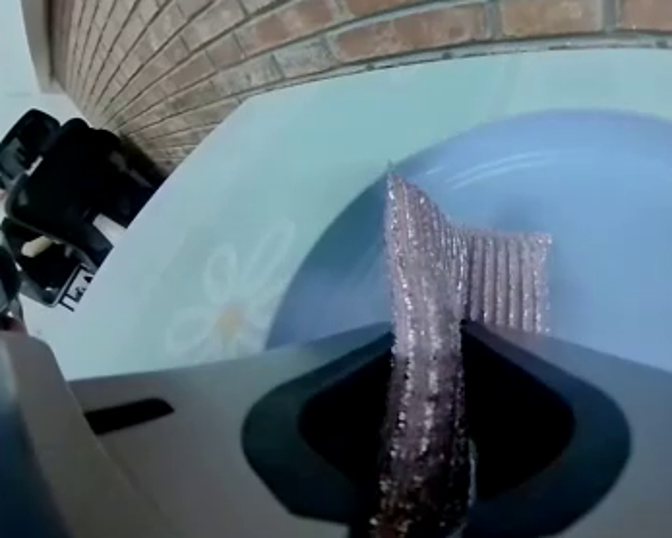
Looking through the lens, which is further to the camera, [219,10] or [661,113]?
[219,10]

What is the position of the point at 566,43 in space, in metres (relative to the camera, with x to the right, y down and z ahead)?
(0.216, -0.217, 0.165)

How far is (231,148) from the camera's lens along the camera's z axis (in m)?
0.40

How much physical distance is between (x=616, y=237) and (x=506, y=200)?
6.1cm

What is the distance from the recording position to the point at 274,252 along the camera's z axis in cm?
23.1

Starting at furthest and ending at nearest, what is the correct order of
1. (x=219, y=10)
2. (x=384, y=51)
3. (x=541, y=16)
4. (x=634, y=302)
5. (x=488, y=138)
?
(x=219, y=10)
(x=384, y=51)
(x=541, y=16)
(x=488, y=138)
(x=634, y=302)

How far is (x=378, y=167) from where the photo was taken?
0.716 ft

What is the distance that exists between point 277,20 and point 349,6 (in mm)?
134

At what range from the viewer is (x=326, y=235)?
15.3cm

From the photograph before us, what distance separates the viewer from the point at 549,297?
0.373ft

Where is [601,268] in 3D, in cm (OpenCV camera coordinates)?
(11.6, 0.7, 9.7)

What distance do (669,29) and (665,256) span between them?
25.5cm

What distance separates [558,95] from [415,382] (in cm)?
22.6

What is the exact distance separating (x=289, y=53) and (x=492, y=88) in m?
0.34

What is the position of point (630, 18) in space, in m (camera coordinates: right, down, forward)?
(0.251, -0.215, 0.103)

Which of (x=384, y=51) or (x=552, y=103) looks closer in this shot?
(x=552, y=103)

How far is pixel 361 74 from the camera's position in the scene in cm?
33.8

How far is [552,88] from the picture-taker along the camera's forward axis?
0.515 feet

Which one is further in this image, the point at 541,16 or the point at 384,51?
the point at 384,51

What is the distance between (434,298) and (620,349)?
0.08 m

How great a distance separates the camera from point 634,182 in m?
0.09

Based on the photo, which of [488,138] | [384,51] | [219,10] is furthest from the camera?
[219,10]

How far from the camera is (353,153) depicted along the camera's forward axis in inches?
9.64
